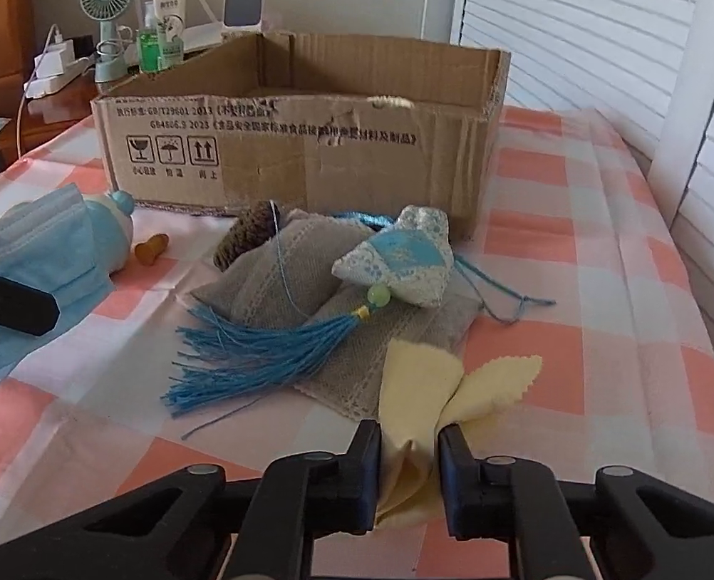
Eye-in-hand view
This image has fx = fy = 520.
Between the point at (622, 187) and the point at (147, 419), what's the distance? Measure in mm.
370 millimetres
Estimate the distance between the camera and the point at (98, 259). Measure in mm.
232 millimetres
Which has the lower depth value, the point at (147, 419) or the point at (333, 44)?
the point at (147, 419)
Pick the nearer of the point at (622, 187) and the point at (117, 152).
the point at (117, 152)
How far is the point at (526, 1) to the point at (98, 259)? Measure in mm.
743 millimetres
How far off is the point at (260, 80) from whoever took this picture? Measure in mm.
519 millimetres
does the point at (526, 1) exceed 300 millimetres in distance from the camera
yes
